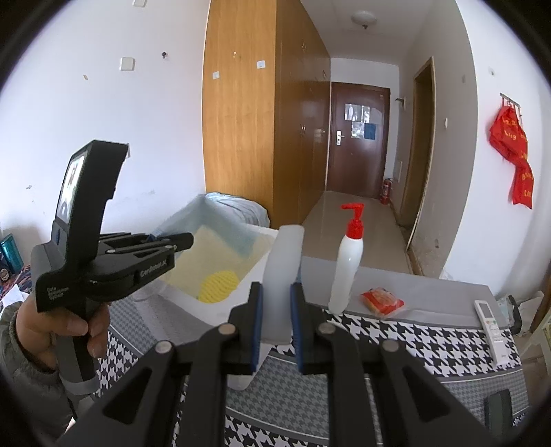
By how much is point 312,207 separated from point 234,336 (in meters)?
2.85

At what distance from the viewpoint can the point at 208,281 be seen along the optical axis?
0.29 metres

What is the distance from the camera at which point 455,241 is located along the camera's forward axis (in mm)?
968

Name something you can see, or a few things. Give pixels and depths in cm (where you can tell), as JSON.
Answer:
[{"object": "remote control", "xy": [490, 325]}, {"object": "black-and-white houndstooth cover", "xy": [396, 337]}, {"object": "red packet", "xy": [381, 302], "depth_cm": 34.8}, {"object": "white foam block", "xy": [284, 275], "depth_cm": 13.6}]

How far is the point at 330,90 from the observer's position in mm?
2922

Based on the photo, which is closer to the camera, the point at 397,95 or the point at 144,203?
the point at 144,203

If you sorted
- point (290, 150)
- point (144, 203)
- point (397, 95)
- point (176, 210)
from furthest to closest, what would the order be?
point (397, 95) > point (290, 150) > point (176, 210) > point (144, 203)

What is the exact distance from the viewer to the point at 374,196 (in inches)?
136.95

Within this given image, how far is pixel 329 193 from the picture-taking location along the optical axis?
3.61m

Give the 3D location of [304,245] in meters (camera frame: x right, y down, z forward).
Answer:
(0.284, 0.113, 2.048)

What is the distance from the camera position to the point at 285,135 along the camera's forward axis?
1.45 metres

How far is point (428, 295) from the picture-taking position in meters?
0.38

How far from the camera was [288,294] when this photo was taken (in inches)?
4.95

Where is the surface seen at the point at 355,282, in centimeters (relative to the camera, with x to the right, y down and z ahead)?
(17.5, 10.6, 43.5)

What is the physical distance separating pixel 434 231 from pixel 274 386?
5.465ft

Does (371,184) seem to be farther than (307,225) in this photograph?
Yes

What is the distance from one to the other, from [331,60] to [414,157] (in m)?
2.31

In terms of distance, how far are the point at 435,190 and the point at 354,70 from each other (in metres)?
2.74
